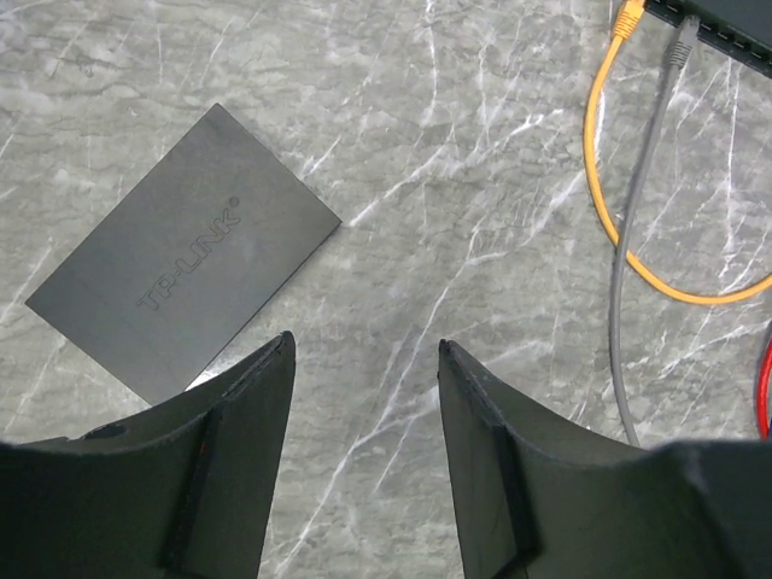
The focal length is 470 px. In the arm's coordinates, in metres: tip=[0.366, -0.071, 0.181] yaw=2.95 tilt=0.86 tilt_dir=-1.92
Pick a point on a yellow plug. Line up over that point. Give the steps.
Yellow plug: at (623, 23)
Where the gripper would land: (332, 310)
Gap right in the picture ≈ 0.192 m
Gap up in the picture ≈ 0.194 m
Picture right, in the arm's axes = (cos(yaw), sin(yaw)) = (cos(2.95), sin(2.95)) = (-0.982, 0.190)
Picture up, in the arm's axes = (-sin(yaw), cos(yaw)) = (-0.190, -0.982)
Move = gap right × picture right + gap up × picture up = 0.192 × (-0.982, 0.190) + 0.194 × (-0.190, -0.982) = (-0.225, -0.154) m
Target = tip + move = (0.366, -0.071) + (-0.225, -0.154) = (0.141, -0.225) m
Length of the move = √((-0.225)² + (-0.154)²) = 0.273 m
Lined up before the move (within 0.02 m)? 0.273 ≥ 0.02, so no
